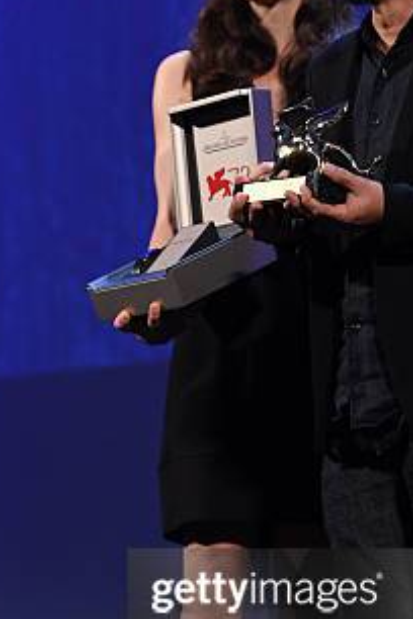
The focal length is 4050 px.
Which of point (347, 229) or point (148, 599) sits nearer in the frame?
point (347, 229)

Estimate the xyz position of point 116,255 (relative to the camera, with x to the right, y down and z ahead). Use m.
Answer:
(-0.17, -0.10, 7.82)

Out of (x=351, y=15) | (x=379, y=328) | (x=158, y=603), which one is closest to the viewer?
(x=379, y=328)

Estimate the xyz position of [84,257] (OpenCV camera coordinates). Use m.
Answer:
(-0.24, -0.10, 7.97)

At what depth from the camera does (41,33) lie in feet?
27.1

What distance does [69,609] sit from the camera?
7900mm

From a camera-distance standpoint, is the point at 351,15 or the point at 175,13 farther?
the point at 175,13

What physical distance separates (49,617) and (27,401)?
461mm

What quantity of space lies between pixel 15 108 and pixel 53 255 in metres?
0.39

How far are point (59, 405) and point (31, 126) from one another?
2.04ft

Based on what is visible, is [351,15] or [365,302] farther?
[351,15]

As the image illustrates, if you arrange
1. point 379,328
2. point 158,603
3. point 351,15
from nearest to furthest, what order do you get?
point 379,328
point 351,15
point 158,603

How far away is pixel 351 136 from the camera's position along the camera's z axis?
4513 mm

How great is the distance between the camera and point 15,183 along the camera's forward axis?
829 cm

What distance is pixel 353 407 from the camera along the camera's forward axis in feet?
14.2

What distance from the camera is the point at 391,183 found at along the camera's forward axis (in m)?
4.33

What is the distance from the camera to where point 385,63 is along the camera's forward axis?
14.7 ft

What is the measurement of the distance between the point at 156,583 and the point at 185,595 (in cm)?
251

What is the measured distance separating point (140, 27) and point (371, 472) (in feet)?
11.8

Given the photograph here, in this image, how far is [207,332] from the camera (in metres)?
5.11

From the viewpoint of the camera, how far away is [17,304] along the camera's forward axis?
8176 millimetres

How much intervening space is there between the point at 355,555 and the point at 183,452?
0.71 meters

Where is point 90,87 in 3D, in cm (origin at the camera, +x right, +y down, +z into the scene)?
(-23, -44, 805)
